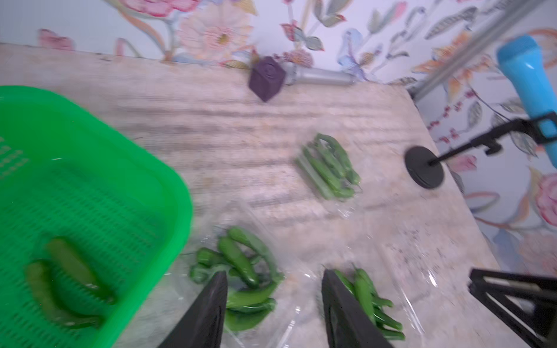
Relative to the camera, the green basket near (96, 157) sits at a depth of 10.1 inches.
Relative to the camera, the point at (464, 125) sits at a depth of 22.8 inches.
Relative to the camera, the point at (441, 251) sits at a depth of 17.2 inches.
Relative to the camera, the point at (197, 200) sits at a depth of 12.6 inches.
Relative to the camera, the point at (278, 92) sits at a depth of 17.7 inches.
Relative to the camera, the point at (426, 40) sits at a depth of 19.8 inches.
